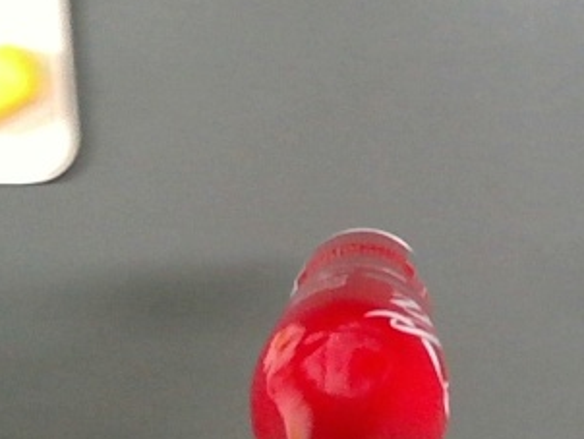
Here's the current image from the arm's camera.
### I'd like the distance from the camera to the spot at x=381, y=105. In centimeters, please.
52.7 cm

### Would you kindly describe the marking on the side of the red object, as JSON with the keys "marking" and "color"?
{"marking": "script-like lettering", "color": "white"}

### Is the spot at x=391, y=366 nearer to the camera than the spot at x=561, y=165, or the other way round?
the spot at x=391, y=366

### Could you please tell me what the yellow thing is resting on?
A white tray-like object

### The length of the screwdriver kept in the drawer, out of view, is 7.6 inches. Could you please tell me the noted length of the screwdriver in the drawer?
7.6 inches

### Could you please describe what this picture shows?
A shiny red bottle-like object with white lettering is at the bottom of a plain grey surface, and part of a white tray-like object with something yellow on it is at the upper left.

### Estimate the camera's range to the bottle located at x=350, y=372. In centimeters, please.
16.3 cm

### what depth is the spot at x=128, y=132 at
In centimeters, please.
55.2 cm

